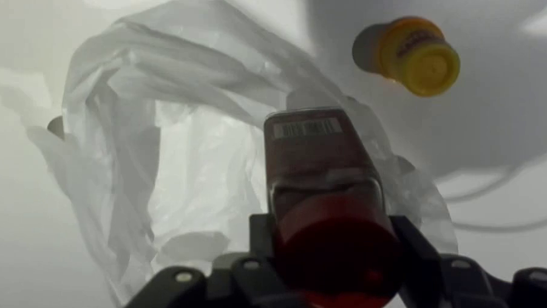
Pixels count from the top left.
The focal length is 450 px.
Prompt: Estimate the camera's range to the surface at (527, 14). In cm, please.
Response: 35.4 cm

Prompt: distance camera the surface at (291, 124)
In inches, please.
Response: 8.1 in

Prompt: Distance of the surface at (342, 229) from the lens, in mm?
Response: 138 mm

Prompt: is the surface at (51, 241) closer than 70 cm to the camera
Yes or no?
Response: yes

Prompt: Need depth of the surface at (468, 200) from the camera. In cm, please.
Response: 44.2 cm

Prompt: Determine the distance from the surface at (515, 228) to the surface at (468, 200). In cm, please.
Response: 6.6 cm

